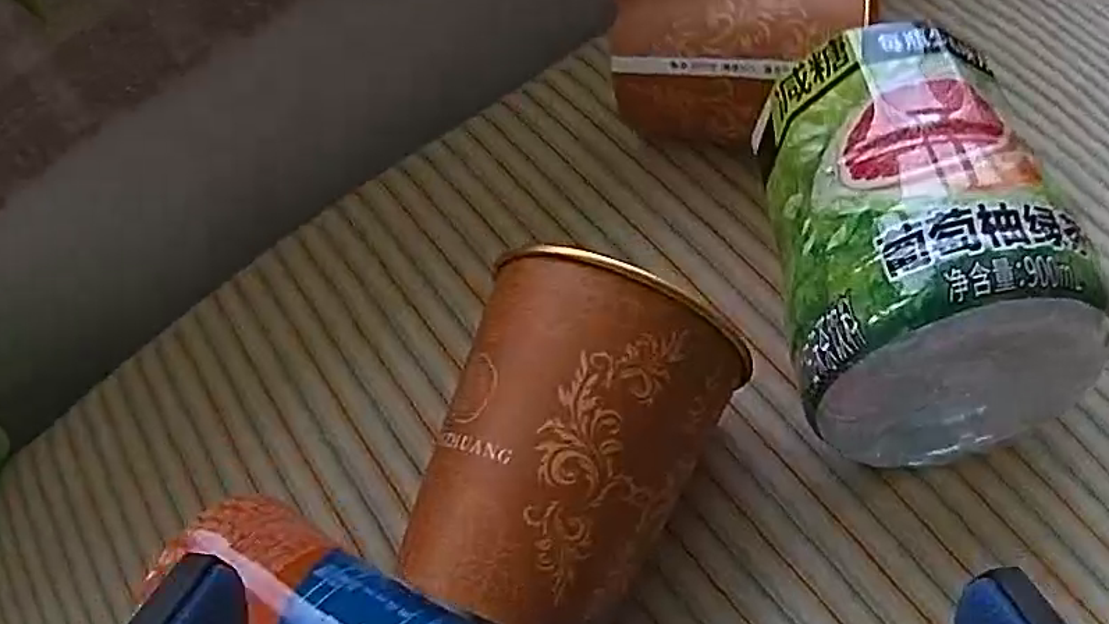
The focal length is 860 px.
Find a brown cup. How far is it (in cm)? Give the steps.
Position in the image: (600, 379)
Endpoints: (452, 399), (680, 493)
Size in the image = √((680 − 452)² + (493 − 399)²) = 247 px
Real size ≈ 5.8 cm
Distance = focal length × real size / size in the image = 860 × 5.8 / 247 = 20.2 cm
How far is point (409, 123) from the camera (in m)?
0.353
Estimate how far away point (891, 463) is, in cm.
22.0
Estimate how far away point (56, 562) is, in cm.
24.7
